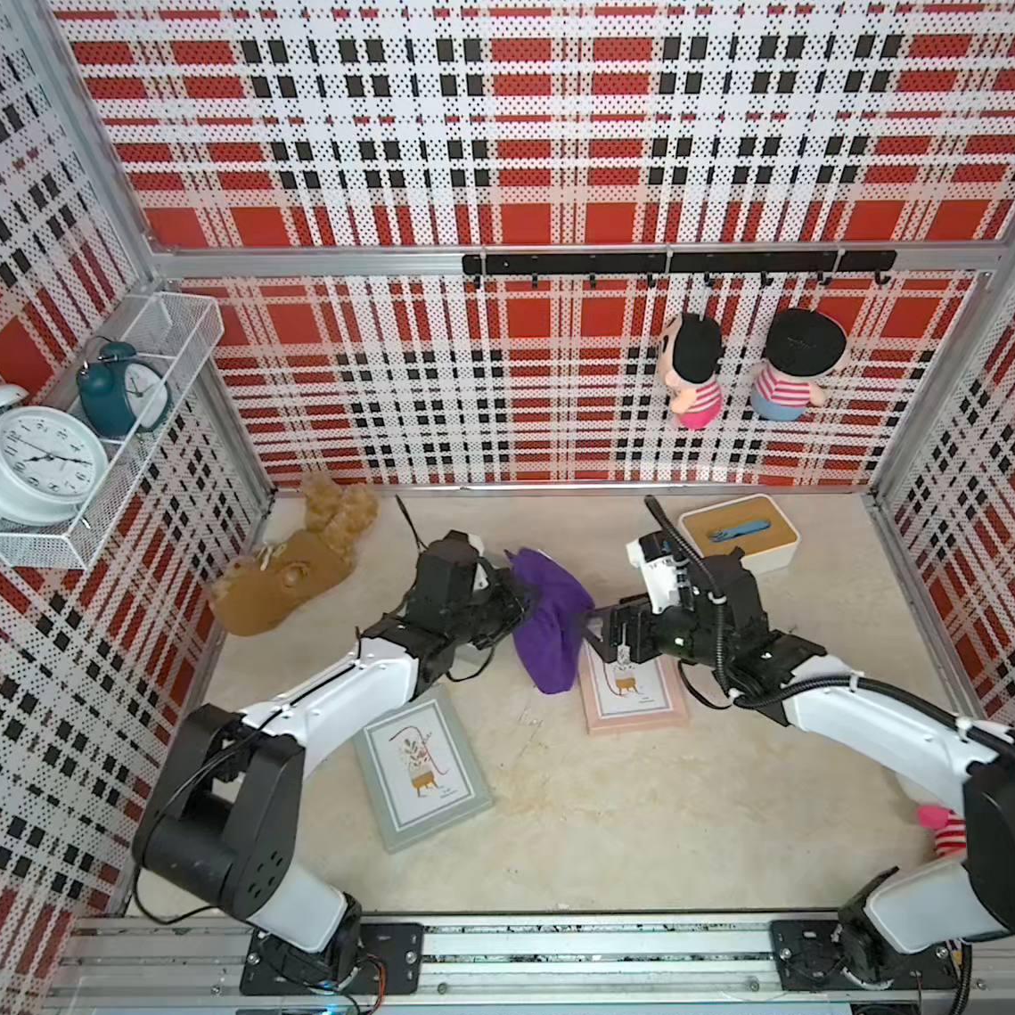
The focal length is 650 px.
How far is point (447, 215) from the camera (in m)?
0.883
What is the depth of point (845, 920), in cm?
67.9
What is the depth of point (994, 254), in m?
0.909
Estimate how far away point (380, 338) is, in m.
1.036
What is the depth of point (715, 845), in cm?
83.4
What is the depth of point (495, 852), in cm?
83.4
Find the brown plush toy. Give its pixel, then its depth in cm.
(261, 589), 98.1 cm
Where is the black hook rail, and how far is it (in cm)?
(880, 264), 90.0 cm
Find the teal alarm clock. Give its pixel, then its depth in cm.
(124, 395), 72.1 cm
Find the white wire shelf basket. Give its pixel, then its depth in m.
(177, 334), 0.921 m
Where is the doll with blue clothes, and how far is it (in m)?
(805, 346), 0.940 m
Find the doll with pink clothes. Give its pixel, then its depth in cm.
(691, 358), 99.3 cm
